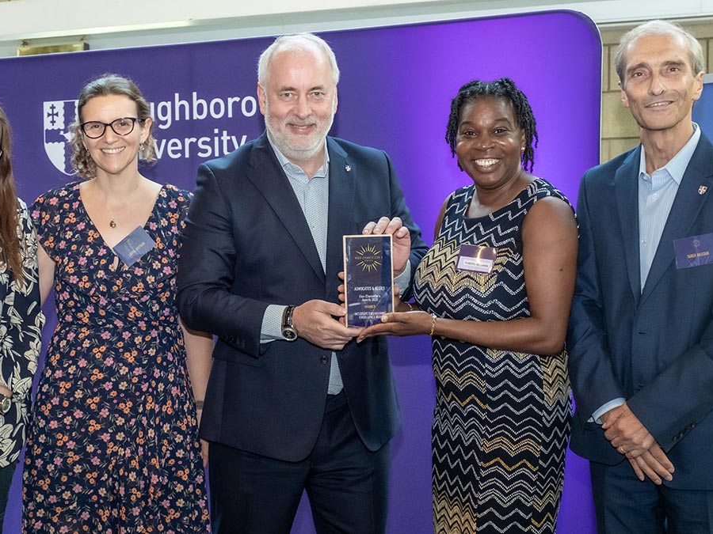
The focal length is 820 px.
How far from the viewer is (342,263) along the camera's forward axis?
8.01 ft

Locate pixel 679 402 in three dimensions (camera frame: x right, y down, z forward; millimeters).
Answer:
(871, 366, 2279)

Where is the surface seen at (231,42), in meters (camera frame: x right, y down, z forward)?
(-0.53, -0.95, 3.47)

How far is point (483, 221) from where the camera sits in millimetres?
2413

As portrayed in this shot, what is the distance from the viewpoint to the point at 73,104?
361 cm

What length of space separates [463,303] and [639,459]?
65cm

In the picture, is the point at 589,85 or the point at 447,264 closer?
the point at 447,264

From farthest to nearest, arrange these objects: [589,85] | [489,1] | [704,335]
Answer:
[489,1] > [589,85] > [704,335]

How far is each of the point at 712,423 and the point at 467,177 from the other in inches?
55.2

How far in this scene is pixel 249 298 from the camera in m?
2.41

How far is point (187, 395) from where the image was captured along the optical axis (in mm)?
2684

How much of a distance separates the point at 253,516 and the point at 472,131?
132 cm

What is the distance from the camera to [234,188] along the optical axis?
2.46 metres

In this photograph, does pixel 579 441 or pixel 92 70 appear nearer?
pixel 579 441

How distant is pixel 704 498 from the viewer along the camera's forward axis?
2.34 metres

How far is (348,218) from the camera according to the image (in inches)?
97.9

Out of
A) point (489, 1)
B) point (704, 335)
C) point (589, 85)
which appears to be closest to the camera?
point (704, 335)

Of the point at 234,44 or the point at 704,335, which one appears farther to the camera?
the point at 234,44

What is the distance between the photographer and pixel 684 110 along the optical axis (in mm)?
2432

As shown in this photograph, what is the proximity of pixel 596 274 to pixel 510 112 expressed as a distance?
1.81 ft

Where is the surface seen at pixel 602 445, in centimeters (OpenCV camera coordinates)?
(72, 52, 245)

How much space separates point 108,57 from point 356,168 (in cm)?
161

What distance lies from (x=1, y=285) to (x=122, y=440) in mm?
620
